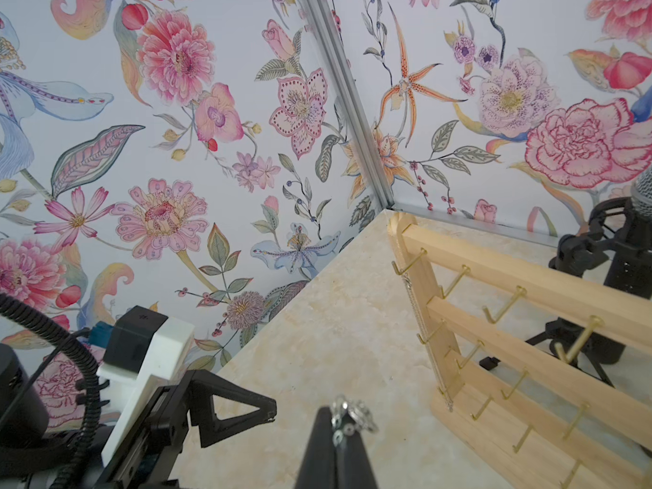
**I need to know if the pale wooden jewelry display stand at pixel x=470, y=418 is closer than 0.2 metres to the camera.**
No.

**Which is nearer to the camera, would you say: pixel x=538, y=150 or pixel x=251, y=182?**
Pixel x=538, y=150.

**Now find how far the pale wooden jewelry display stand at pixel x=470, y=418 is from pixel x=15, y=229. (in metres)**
0.672 metres.

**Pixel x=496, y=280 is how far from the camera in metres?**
0.212 metres.

